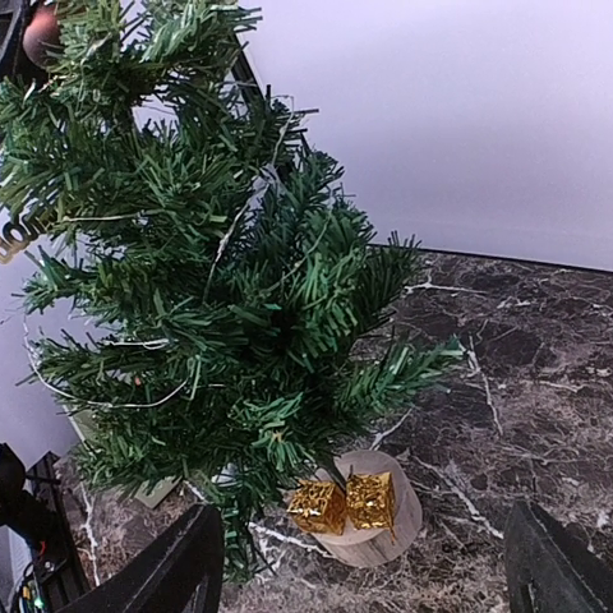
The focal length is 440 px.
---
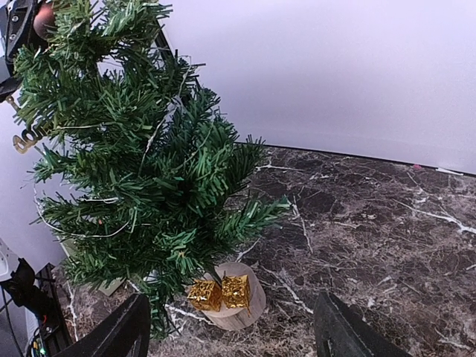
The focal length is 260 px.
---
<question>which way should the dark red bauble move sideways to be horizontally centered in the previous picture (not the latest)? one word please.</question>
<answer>right</answer>
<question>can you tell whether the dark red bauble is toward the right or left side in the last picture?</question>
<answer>left</answer>
